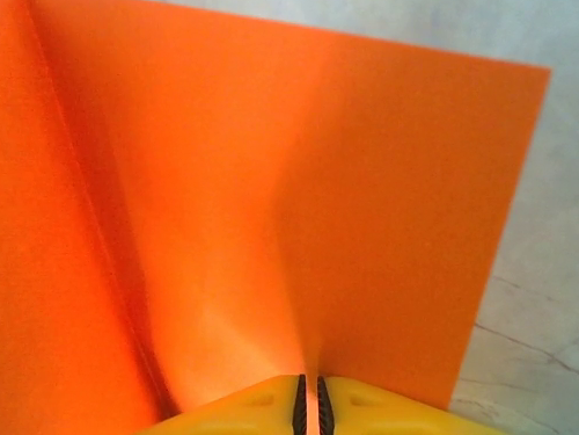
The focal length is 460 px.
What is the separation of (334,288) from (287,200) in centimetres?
1.6

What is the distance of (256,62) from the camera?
0.060 meters

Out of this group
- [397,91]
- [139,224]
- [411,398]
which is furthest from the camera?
[139,224]

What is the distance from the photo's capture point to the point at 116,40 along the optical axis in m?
0.075

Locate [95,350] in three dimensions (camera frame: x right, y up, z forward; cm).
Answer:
(-4.4, -3.1, 10.5)

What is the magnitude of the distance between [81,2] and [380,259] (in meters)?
0.064

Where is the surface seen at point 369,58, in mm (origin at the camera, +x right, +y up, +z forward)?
(9, 17, 50)

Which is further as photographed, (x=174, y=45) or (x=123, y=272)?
(x=123, y=272)

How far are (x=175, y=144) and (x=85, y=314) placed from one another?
4.9cm

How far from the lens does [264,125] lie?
6.4cm

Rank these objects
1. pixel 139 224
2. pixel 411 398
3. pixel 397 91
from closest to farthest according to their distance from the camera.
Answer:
pixel 397 91 < pixel 411 398 < pixel 139 224

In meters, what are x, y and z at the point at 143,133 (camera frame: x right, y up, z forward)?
(-0.026, 0.015, 0.081)

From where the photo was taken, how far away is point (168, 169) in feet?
0.268

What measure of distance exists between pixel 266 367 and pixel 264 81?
0.059m

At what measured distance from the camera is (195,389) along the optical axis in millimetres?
118

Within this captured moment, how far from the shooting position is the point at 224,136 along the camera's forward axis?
0.070 meters

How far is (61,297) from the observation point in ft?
0.313

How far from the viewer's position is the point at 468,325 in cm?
6.0

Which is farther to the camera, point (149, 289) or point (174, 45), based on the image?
point (149, 289)

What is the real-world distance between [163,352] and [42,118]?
0.204ft

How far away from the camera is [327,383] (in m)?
0.083

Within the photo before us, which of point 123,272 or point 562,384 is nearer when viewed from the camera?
point 562,384
